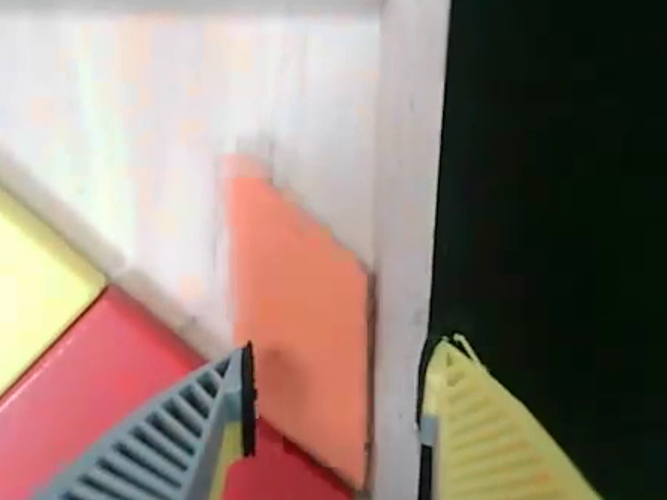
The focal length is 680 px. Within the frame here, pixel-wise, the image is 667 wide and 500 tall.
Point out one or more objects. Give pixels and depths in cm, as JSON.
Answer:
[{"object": "orange parallelogram", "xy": [300, 321], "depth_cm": 13.1}, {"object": "square wooden tray", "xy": [417, 140], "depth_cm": 12.5}, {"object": "red triangle", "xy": [82, 423], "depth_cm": 12.8}]

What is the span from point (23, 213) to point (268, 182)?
0.143 ft

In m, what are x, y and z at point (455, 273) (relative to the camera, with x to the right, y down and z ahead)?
(0.024, 0.005, 0.136)

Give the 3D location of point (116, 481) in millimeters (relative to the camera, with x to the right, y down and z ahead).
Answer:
(-28, 30, 88)

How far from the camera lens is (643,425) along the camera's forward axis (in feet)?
0.500

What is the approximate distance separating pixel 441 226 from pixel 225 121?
0.046m

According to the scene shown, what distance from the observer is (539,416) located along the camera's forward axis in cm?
14.9

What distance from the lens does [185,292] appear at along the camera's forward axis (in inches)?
4.98

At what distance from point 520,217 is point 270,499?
0.075 m

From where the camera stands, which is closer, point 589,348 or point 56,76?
point 56,76

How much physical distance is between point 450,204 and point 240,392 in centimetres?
5.4

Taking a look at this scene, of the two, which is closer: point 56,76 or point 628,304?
point 56,76

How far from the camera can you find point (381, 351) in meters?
0.135

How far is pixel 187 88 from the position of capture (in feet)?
0.385

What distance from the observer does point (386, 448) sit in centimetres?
13.9

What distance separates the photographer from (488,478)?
3.70 inches

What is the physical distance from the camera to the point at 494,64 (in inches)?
4.96
